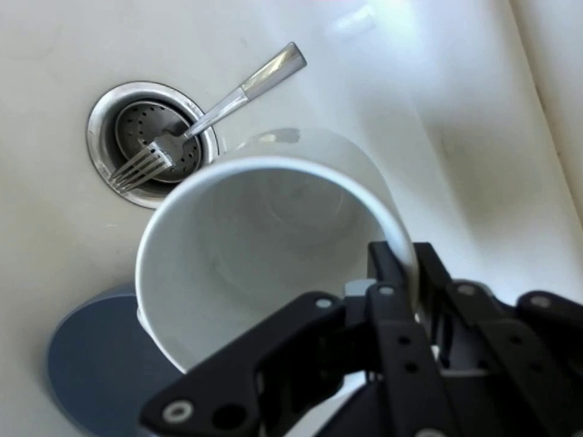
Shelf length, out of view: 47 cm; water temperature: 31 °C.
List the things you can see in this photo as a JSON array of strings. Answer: ["white mug", "fork", "sink drain", "dark blue round object", "white sink", "black gripper"]
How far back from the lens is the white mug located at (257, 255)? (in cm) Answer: Looks like 22.9cm.
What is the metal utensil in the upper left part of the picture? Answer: A fork
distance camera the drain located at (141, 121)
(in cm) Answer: The depth is 40.5cm.
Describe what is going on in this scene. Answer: A black gripper is holding a white mug by its rim over a white sink. Beneath it, a metal fork lies partly over the drain, and a dark blue round object sits nearby.
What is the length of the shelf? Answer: The shelf is 47 cm long.
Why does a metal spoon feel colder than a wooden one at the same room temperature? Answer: Metal conducts heat away from your hand faster than wood does.
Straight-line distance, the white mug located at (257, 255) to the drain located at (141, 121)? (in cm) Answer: Somewhere around 23.5cm.
